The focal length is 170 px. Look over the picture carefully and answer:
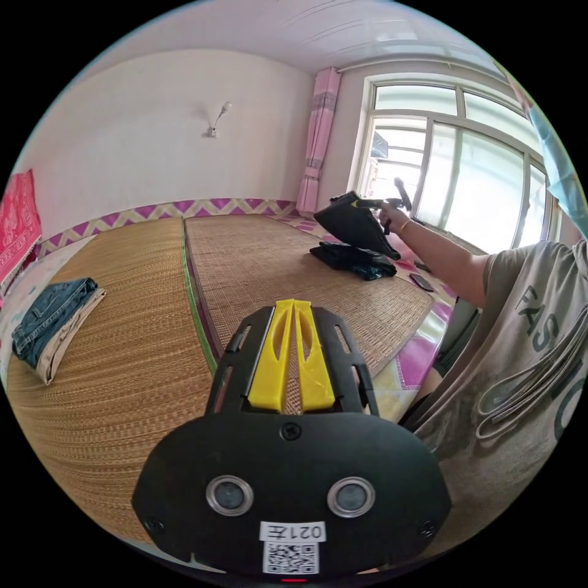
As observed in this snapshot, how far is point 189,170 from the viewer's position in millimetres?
2039

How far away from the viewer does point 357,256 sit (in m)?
1.394

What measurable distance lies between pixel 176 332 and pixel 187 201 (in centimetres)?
284.7

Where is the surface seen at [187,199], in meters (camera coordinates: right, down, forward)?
(-1.836, -1.687, 2.321)

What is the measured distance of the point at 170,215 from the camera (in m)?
2.273

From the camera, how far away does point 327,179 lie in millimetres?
2773

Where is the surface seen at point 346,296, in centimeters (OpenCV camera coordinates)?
(29.9, -1.9, 100.3)

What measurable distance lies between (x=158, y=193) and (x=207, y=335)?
9.775 feet

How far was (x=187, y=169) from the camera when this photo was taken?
79.13 inches

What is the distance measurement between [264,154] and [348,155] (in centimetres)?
151.1

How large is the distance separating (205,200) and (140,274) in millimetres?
2329

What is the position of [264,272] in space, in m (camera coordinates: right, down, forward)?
(-0.207, -0.177, 1.118)

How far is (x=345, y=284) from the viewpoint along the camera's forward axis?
1.131m

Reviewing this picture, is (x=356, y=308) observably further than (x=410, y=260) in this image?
No

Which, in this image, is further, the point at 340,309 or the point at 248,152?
the point at 248,152

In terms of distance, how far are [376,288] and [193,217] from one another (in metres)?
2.932

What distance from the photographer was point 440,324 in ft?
3.022

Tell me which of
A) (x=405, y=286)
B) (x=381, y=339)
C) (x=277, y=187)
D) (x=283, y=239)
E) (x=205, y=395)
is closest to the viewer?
(x=205, y=395)

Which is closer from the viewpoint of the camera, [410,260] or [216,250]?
[216,250]

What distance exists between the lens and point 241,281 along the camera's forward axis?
3.175 feet

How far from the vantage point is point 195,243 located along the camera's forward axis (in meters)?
1.397

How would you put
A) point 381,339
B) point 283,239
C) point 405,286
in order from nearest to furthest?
1. point 381,339
2. point 405,286
3. point 283,239

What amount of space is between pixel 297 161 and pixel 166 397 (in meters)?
3.997
